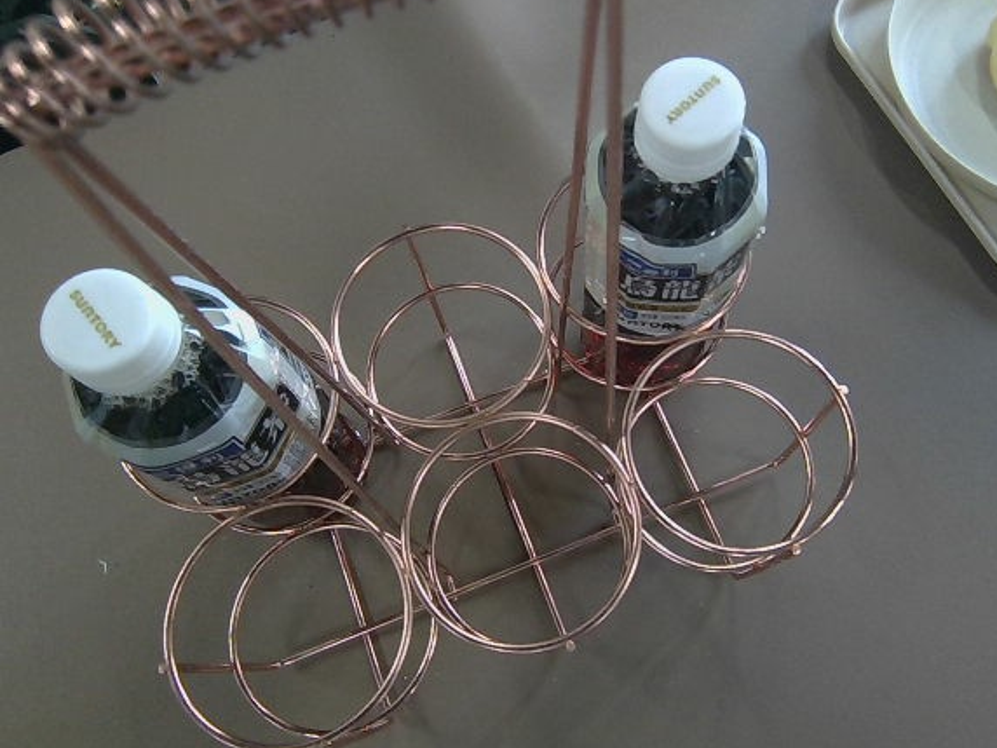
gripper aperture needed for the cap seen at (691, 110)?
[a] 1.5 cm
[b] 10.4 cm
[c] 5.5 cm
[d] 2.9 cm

[d] 2.9 cm

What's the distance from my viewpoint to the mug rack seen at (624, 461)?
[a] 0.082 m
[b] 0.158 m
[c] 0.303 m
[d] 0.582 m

[c] 0.303 m

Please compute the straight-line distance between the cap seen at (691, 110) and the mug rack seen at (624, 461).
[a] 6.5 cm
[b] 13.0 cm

[b] 13.0 cm

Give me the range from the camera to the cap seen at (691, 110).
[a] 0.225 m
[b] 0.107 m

[a] 0.225 m

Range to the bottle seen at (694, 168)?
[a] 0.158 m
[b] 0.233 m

[b] 0.233 m

